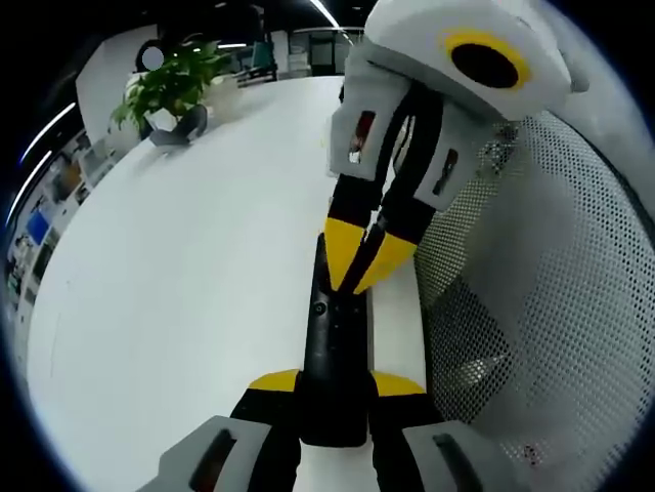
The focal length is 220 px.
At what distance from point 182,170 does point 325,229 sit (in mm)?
371

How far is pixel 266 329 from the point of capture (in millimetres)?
149

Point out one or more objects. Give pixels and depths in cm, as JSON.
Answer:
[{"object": "white table", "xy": [184, 277], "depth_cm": 17.3}, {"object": "black remote", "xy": [333, 349], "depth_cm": 13.4}]

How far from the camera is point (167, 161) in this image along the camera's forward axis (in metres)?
0.346

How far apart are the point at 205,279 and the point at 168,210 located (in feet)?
0.540

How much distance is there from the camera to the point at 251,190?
243mm

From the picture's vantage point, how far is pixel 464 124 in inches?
3.21

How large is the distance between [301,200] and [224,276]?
11.4 centimetres

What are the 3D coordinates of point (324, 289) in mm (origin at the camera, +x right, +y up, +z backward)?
(-10, -19, -157)

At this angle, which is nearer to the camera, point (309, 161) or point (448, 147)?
point (448, 147)

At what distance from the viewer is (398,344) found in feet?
0.468

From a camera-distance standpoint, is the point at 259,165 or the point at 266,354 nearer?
the point at 266,354

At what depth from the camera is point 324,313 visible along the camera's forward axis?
0.148m

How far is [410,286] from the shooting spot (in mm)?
169

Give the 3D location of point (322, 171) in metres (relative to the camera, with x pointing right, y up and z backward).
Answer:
(-0.020, 0.119, -0.261)

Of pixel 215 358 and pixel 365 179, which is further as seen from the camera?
pixel 215 358

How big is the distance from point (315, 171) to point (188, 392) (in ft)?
0.907

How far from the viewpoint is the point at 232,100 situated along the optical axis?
41.1 cm
